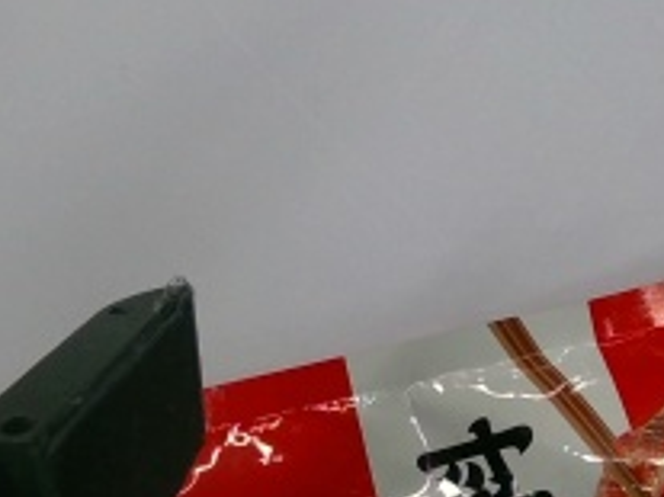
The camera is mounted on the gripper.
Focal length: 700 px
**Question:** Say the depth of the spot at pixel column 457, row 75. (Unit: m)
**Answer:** 0.204 m

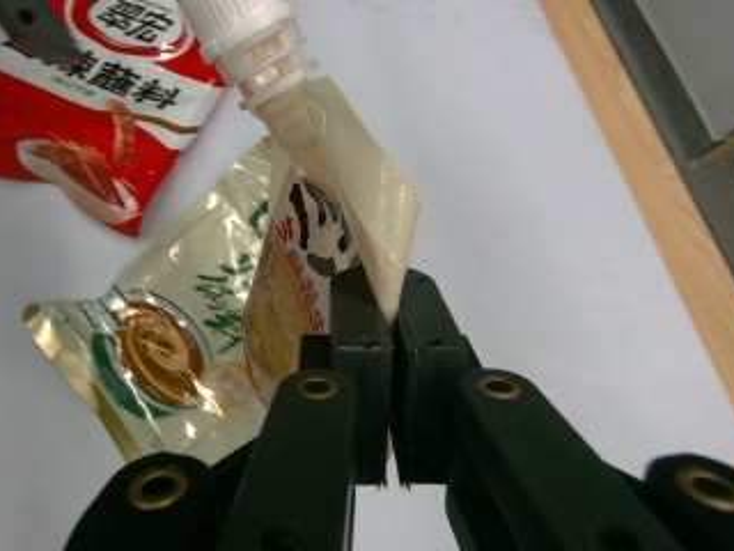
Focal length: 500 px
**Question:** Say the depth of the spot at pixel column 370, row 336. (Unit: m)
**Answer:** 0.082 m

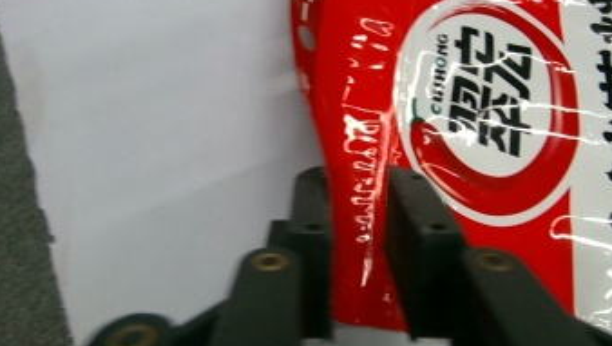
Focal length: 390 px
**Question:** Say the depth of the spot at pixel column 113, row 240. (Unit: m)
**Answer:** 0.113 m

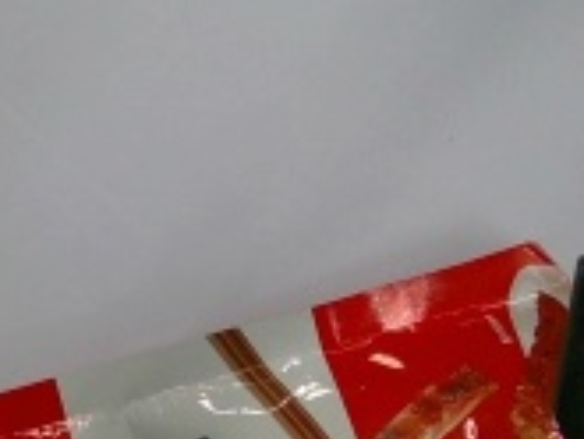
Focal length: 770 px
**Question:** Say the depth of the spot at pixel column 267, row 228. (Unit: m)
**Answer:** 0.193 m

